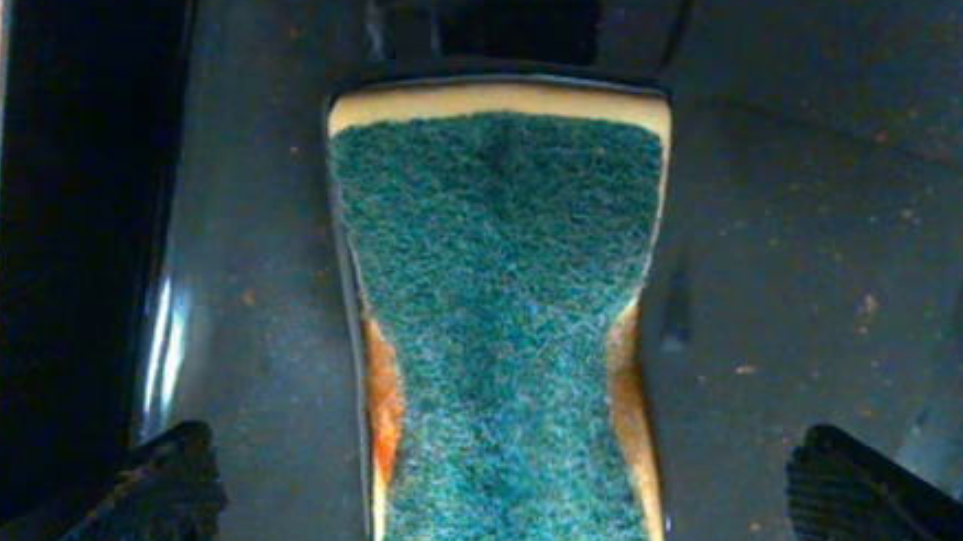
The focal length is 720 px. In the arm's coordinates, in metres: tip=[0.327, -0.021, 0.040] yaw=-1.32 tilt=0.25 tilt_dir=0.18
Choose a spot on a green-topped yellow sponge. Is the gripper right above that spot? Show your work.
Green-topped yellow sponge: at (502, 341)
Spot straight below the gripper: (498, 401)
Error right in the image: about 0.001 m
Error up in the image: about 0.010 m
Image right, in the arm's axes = (cos(yaw), sin(yaw)) = (cos(-1.32), sin(-1.32)) = (0.248, -0.969)
Image up, in the arm's axes = (-sin(yaw), cos(yaw)) = (0.969, 0.248)
Move = error right * image right + error up * image up = 0.001 * (0.248, -0.969) + 0.010 * (0.969, 0.248) = (0.010, 0.002) m
New position = tip + move = (0.327, -0.021) + (0.010, 0.002) = (0.337, -0.019) m
Distance to move = sqrt(0.010^2 + 0.002^2) = 0.010 m
Lined up (within 0.02 m)? 0.010 < 0.02, so yes
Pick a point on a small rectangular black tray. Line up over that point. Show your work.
Small rectangular black tray: at (854, 210)
Spot straight below the gripper: (498, 401)
Error right in the image: about 0.069 m
Error up in the image: about 0.025 m
Image right, in the arm's axes = (cos(yaw), sin(yaw)) = (cos(-1.32), sin(-1.32)) = (0.248, -0.969)
Image up, in the arm's axes = (-sin(yaw), cos(yaw)) = (0.969, 0.248)
Move = error right * image right + error up * image up = 0.069 * (0.248, -0.969) + 0.025 * (0.969, 0.248) = (0.041, -0.061) m
New position = tip + move = (0.327, -0.021) + (0.041, -0.061) = (0.368, -0.082) m
Distance to move = sqrt(0.041^2 + (-0.061)^2) = 0.073 m
Lined up already (within 0.02 m)? 0.073 >= 0.02, so no
